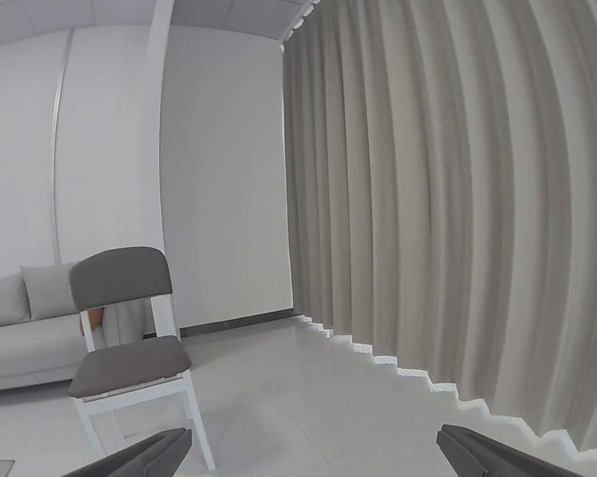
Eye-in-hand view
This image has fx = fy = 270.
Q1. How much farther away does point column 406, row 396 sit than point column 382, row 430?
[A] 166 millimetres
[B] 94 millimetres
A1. A

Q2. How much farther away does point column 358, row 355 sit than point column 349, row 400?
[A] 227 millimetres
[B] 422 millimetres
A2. B

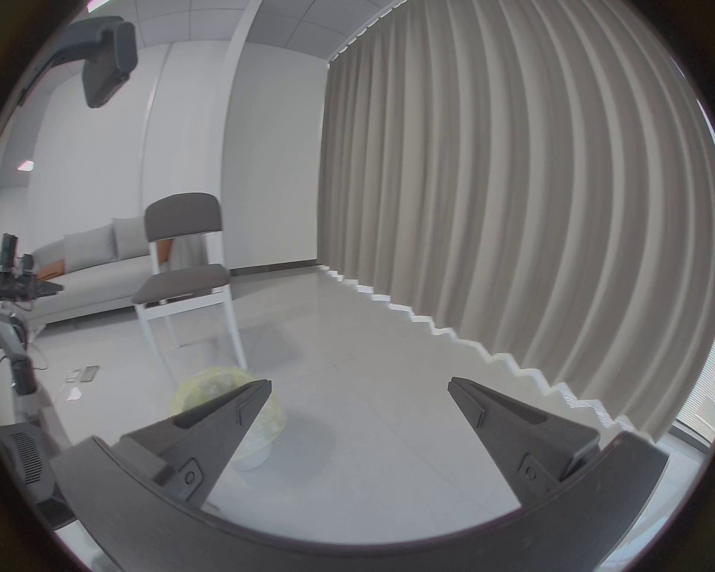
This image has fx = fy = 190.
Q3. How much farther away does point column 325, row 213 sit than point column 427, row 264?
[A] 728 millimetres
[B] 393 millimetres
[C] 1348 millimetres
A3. A

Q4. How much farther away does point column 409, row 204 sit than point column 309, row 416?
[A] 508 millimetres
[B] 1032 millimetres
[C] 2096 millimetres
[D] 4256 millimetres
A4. A

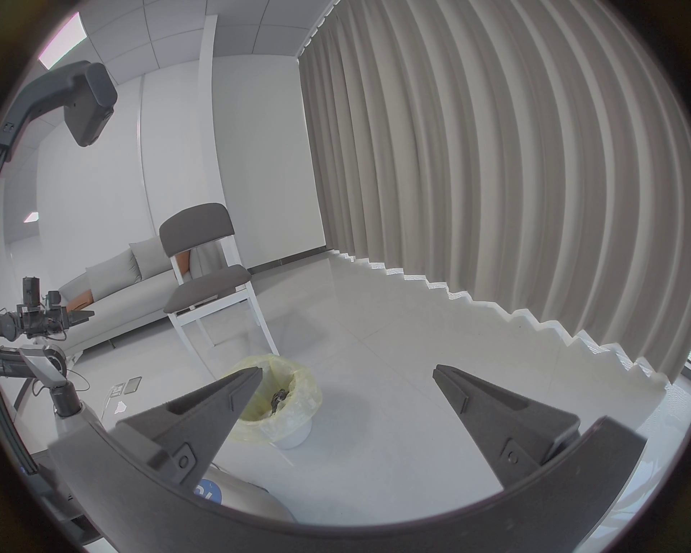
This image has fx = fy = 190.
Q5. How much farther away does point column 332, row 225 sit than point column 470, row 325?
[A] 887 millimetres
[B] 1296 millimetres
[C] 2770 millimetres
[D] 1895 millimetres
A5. A

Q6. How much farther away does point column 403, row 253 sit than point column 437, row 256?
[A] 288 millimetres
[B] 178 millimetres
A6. B

